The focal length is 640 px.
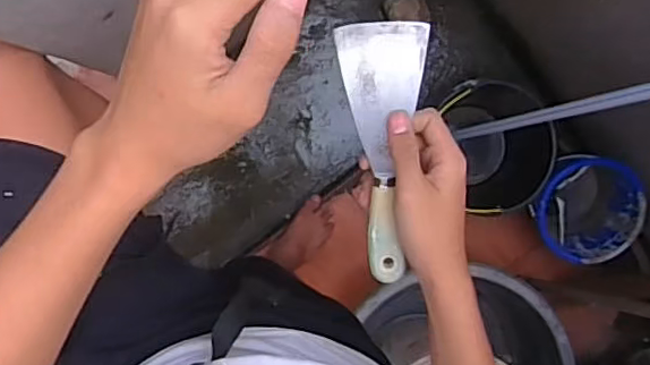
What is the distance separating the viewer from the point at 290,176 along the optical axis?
158.8 centimetres

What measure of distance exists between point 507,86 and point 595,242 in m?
0.415

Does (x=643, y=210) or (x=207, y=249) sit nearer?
(x=643, y=210)

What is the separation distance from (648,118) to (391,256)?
1044mm

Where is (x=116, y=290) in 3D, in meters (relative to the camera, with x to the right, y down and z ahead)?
(-0.202, 0.104, 0.622)

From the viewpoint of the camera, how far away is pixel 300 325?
69.1cm

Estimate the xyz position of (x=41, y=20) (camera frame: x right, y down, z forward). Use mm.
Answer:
(-235, -134, 533)

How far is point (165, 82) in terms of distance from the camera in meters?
0.290

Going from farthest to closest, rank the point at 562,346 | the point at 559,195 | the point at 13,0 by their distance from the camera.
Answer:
the point at 559,195
the point at 562,346
the point at 13,0

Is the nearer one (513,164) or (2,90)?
(2,90)

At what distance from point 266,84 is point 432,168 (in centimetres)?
23.5

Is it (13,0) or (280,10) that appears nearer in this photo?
(280,10)

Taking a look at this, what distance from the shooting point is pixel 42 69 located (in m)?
0.597

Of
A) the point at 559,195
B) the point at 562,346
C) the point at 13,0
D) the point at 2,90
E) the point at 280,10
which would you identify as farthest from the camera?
the point at 559,195

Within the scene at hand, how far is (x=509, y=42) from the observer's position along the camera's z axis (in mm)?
1566

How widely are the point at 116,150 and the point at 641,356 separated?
1.626 m

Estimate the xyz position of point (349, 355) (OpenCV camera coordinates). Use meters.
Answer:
(0.025, 0.177, 0.661)

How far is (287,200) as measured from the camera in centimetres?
160.4

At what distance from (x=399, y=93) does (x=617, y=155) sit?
1.148 m

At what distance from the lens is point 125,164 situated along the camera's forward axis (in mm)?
318

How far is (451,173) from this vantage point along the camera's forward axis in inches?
19.35

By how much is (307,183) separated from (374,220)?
108.4 centimetres

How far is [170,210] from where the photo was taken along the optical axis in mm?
1514
